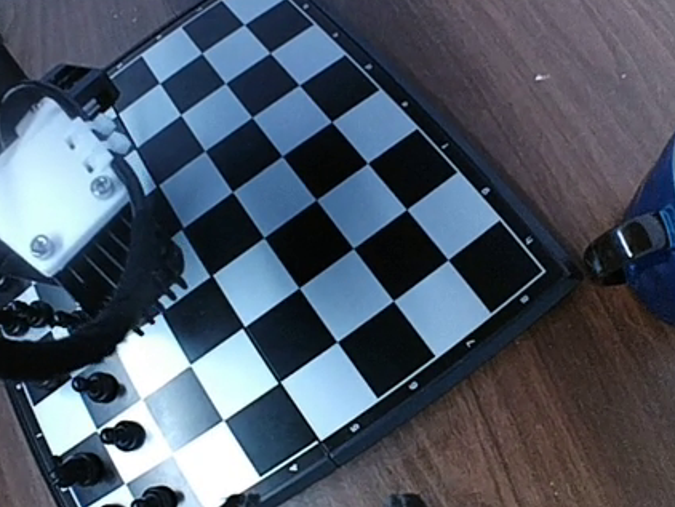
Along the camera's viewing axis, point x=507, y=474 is 230 mm out.
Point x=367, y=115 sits 276 mm from the camera.
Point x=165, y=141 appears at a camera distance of 292 mm.
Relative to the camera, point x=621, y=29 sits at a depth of 288 mm.
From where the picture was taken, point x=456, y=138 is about 265 mm away.
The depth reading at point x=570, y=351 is 242 mm.
